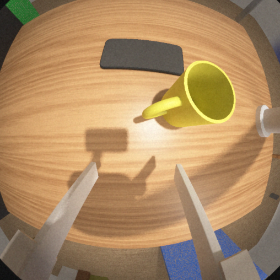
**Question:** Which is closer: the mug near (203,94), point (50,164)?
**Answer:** the mug near (203,94)

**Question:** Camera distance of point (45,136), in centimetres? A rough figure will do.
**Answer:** ~17 cm

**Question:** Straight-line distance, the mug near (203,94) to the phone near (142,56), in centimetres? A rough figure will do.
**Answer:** ~12 cm

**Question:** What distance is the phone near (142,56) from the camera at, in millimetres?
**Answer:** ~166 mm

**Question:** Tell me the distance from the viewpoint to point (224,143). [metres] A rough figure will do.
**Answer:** ~0.19 m

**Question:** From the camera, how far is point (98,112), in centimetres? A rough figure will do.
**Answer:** ~18 cm

